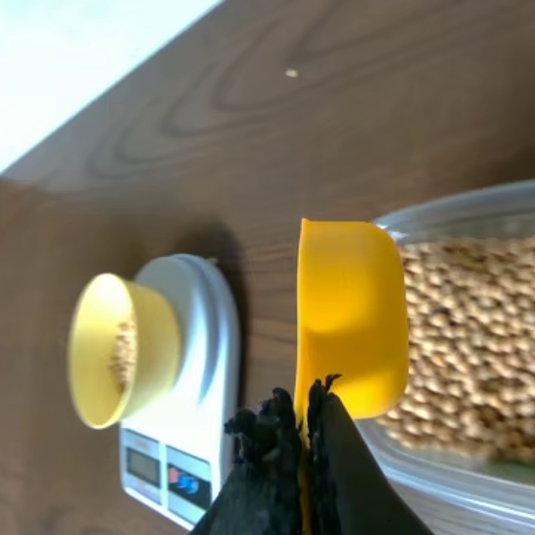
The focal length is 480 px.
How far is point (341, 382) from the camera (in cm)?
12.7
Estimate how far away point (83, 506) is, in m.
0.55
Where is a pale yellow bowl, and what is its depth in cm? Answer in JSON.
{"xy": [103, 294], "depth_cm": 41.1}
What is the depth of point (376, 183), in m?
0.31
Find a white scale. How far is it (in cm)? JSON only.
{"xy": [176, 443], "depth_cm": 39.7}
